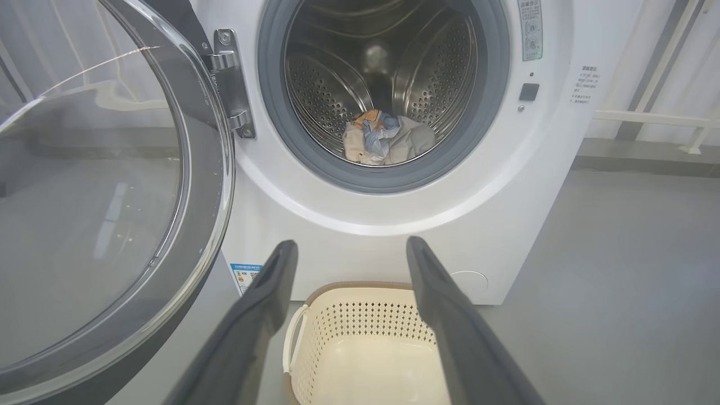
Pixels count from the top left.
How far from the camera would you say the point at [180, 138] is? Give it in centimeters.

26.9cm

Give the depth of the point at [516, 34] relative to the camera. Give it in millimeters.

319mm

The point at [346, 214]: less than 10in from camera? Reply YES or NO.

NO

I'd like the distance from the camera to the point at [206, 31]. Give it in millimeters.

320mm

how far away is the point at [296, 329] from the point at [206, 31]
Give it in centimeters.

43.7cm

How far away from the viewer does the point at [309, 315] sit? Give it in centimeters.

45.9cm

